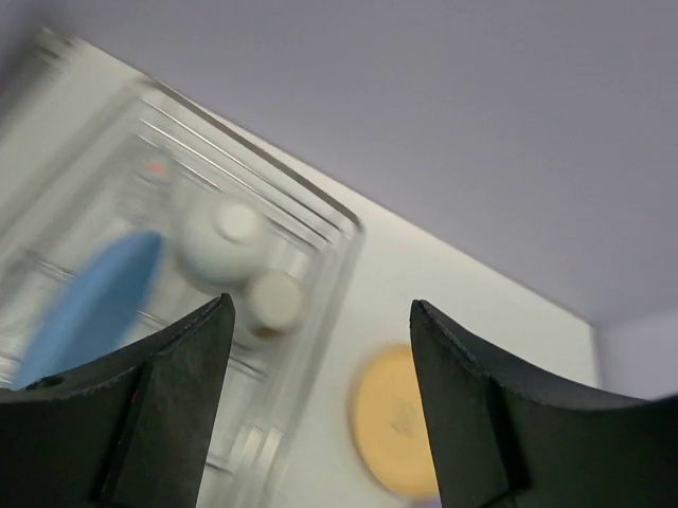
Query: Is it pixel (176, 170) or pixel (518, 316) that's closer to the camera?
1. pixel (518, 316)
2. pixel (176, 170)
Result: 2.
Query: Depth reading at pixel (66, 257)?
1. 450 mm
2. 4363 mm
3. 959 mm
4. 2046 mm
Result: 1.
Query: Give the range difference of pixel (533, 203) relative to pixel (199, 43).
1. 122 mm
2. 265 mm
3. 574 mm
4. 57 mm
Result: 1.
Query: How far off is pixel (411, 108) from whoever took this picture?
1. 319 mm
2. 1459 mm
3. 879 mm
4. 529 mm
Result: 4.
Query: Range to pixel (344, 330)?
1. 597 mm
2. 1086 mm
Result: 1.
